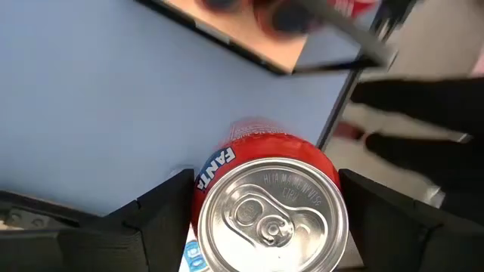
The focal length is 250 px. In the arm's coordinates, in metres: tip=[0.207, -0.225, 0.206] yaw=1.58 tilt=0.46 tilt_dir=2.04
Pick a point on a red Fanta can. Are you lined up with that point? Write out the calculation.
Red Fanta can: at (268, 208)
Spot straight below the gripper: (266, 181)
Offset right in the image ≈ -0.006 m
Offset up in the image ≈ -0.006 m
Image right, in the arm's axes = (cos(yaw), sin(yaw)) = (cos(1.58), sin(1.58)) = (-0.009, 1.000)
Image up, in the arm's axes = (-sin(yaw), cos(yaw)) = (-1.000, -0.009)
Move = offset right * image right + offset up * image up = -0.006 * (-0.009, 1.000) + (-0.006) * (-1.000, -0.009) = (0.006, -0.006) m
New position = tip + move = (0.207, -0.225) + (0.006, -0.006) = (0.213, -0.231) m
Distance to move = sqrt(0.006^2 + (-0.006)^2) = 0.008 m
Lined up (within 0.02 m)? 0.008 < 0.02, so yes
